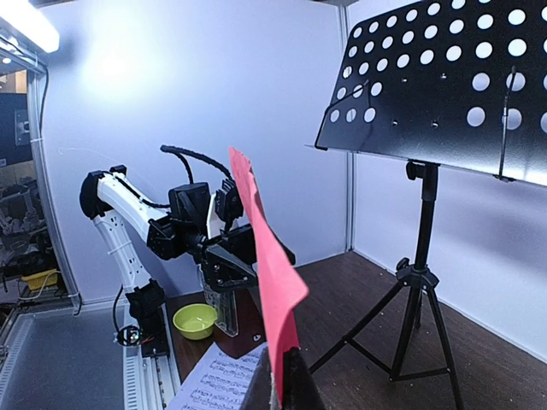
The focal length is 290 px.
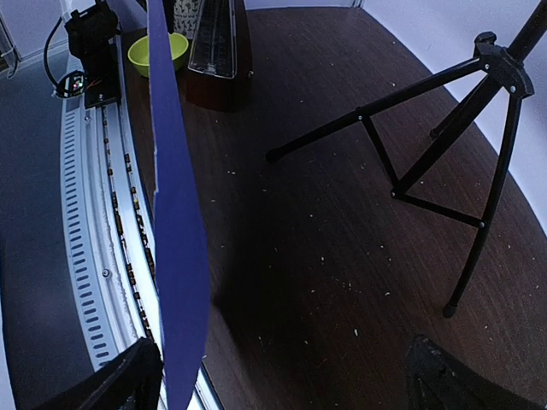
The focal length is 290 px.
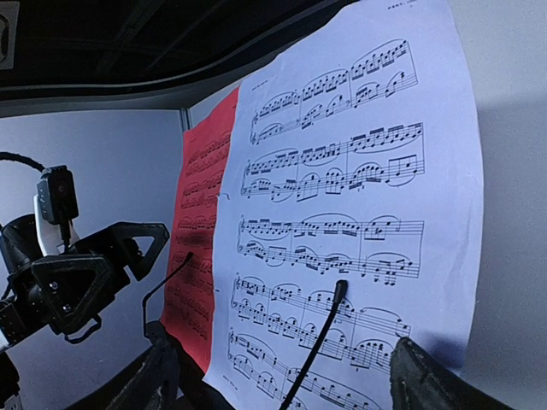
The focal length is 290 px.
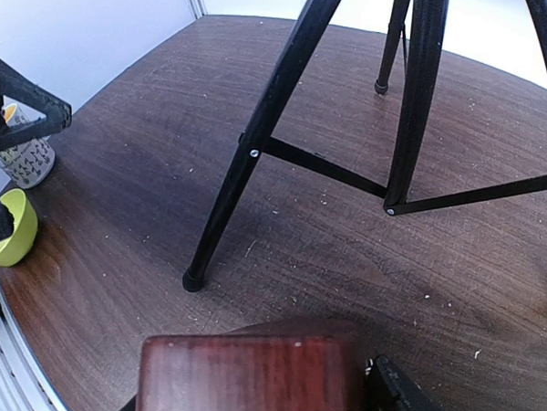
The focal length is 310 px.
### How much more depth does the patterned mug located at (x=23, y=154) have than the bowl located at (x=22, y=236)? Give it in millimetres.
approx. 61 mm

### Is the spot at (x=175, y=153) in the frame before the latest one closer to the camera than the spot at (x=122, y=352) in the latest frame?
no

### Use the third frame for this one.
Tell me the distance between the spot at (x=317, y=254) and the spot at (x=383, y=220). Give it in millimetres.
approx. 48 mm

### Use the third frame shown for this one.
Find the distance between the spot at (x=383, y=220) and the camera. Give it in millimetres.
approx. 132 mm

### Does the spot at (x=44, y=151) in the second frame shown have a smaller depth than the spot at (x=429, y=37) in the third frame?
no

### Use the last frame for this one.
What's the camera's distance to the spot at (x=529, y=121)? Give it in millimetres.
approx. 316 mm

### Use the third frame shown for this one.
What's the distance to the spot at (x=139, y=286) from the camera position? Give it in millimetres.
approx. 789 mm

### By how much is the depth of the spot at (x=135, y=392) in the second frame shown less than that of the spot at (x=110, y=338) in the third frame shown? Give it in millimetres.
615 mm

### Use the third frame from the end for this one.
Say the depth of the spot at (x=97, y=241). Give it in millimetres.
approx. 326 mm

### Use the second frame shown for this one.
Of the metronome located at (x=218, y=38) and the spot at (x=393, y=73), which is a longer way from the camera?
the spot at (x=393, y=73)

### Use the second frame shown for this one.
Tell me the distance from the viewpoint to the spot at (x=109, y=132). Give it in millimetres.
approx. 404 mm

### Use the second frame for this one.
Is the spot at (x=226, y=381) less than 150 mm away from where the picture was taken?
no

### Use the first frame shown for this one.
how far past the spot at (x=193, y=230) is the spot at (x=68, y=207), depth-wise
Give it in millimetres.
approx. 240 mm

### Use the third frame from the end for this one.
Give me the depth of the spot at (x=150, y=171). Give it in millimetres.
approx. 387 mm

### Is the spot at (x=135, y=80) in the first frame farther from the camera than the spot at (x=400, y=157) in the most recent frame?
yes

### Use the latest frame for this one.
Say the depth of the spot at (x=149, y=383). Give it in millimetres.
approx. 59 mm

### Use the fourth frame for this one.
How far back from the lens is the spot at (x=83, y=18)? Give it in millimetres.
approx. 475 mm

